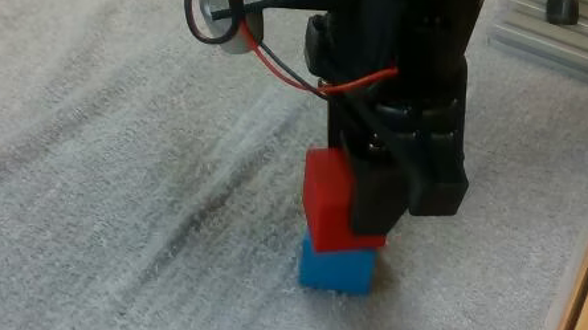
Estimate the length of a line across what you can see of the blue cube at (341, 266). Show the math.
Physical size ≈ 4.2 cm
Opposite edges: (301, 258), (372, 273)
Size in pixels = √((372 - 301)² + (273 - 258)²) = 73 px
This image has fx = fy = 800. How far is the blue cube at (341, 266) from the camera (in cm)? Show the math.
Distance from the camera = focal length × physical size / size in pixels = 800 × 4.2 / 73 = 46.0 cm
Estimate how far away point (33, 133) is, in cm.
54.8
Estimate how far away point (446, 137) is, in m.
0.333
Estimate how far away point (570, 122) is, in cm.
58.3
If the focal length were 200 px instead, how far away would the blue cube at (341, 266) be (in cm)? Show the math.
Distance from the camera = focal length × physical size / size in pixels = 200 × 4.2 / 73 = 11.5 cm
